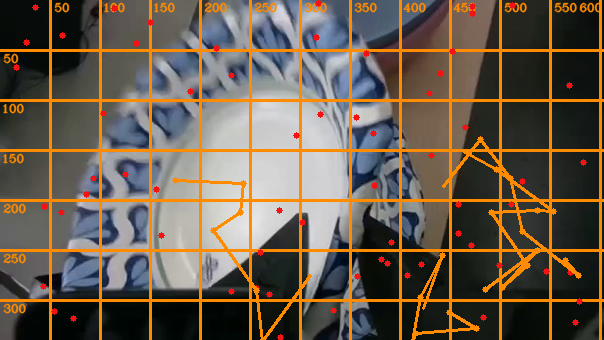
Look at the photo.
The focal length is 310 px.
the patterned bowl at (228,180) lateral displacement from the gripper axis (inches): 2.1 to the left
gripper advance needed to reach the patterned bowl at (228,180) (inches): 2.3
